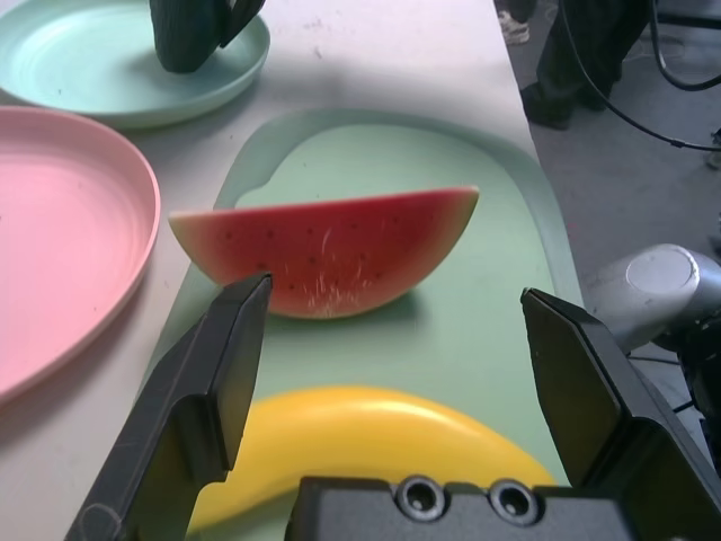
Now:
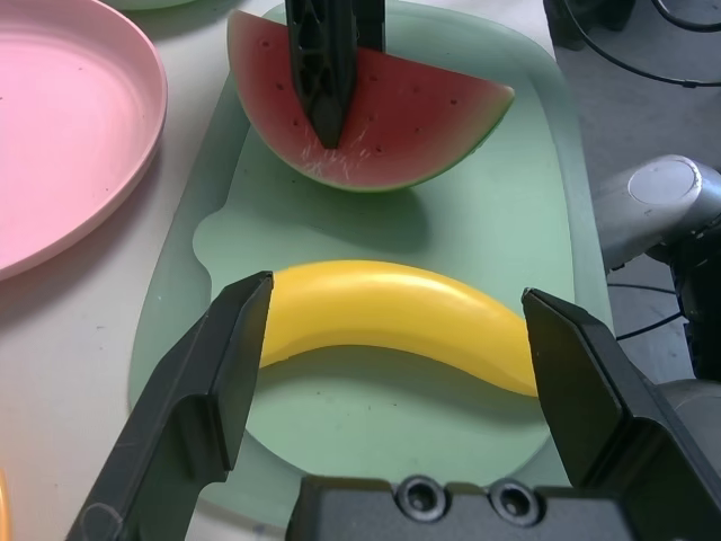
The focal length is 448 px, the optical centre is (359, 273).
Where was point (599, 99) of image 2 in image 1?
[590, 184]
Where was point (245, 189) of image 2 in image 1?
hidden
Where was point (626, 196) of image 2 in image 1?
[625, 285]
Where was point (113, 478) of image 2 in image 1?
on the gripper
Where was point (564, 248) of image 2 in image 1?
hidden
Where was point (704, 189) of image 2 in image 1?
[703, 279]
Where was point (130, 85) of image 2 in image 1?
[126, 199]
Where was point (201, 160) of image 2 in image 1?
[190, 271]
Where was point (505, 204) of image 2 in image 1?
[499, 311]
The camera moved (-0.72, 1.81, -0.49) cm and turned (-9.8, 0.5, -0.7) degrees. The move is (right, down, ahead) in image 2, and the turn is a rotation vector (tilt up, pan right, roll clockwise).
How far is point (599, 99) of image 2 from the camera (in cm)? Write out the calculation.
In image 1: (590, 184)
Lens distortion: small
Without the rotation = (590, 184) rotated by (9.8, -0.5, 0.7) degrees = (598, 104)
Parallax in y = 104 - 99 = 5 px, too small to triangulate
Depth ≈ 122.7 cm
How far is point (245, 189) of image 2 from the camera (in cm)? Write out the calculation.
In image 1: hidden, so can't triangulate
Depth ≈ 23.5 cm
